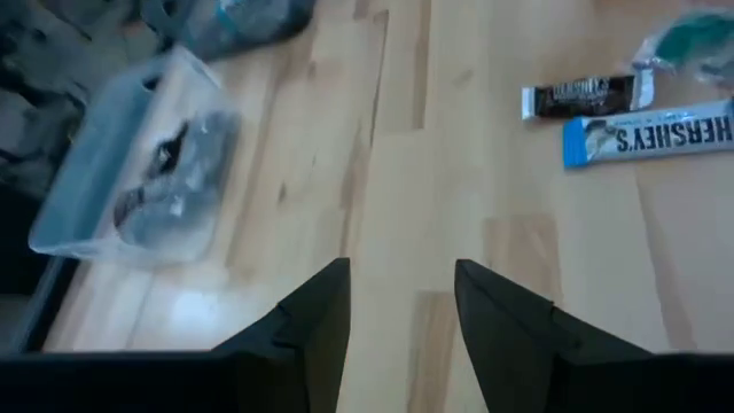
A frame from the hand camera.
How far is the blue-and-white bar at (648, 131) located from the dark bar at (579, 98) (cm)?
4.6 centimetres.
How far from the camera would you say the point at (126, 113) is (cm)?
49.0 centimetres.
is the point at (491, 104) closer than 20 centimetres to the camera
No.
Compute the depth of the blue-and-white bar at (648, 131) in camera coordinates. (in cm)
21.0 centimetres.
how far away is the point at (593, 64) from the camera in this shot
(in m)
0.251 metres.
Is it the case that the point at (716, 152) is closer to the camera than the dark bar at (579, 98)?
Yes.
